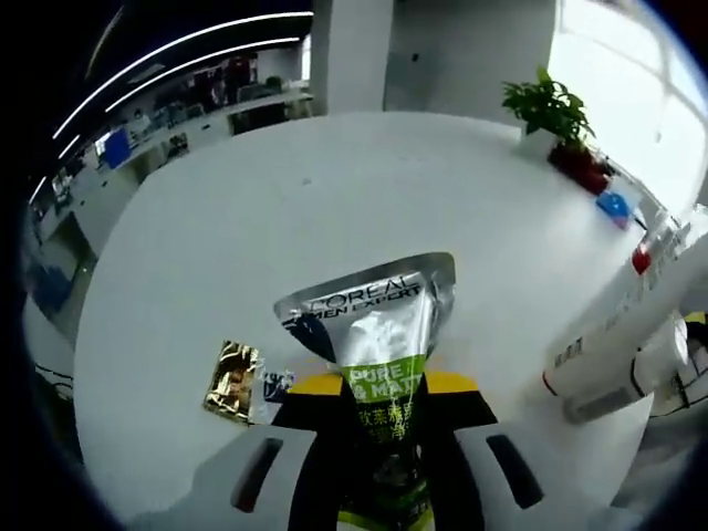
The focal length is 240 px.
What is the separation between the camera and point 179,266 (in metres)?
0.212

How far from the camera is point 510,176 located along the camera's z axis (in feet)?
1.465

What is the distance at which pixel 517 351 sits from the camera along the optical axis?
6.75 inches

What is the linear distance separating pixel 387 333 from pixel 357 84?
2709 millimetres

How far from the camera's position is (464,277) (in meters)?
0.225

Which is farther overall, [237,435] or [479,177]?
[479,177]

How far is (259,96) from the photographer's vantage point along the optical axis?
7.069 ft

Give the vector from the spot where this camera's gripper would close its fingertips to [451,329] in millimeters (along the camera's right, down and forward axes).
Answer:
(66, -3, 61)

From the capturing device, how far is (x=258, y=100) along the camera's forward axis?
1.834 m

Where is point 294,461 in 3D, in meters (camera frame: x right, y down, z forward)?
(-0.022, 0.050, 0.044)

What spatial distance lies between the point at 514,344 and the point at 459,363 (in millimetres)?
60

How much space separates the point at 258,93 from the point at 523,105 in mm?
3159

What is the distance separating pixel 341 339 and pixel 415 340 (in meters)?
0.034

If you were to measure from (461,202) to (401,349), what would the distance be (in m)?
0.291

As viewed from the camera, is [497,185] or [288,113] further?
[288,113]

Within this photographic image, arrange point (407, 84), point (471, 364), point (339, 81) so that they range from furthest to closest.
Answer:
point (407, 84) → point (339, 81) → point (471, 364)

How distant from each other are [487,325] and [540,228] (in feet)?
0.779

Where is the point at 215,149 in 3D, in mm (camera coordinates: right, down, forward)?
(-500, -380, 524)

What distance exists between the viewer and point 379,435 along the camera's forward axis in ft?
0.275

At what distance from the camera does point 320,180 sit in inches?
13.59

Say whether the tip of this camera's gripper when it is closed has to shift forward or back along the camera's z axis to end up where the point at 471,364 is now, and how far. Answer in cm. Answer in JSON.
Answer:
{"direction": "forward", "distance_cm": 4.0}

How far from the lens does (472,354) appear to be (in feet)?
0.560

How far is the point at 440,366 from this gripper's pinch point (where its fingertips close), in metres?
0.068

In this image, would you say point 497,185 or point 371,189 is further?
point 497,185

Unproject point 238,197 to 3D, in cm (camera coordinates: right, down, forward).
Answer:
(-21.9, -11.9, 31.2)

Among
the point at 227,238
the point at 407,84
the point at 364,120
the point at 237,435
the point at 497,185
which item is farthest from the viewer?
the point at 407,84

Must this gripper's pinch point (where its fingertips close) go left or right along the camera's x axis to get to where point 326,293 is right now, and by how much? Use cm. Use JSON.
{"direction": "left", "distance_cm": 2.2}
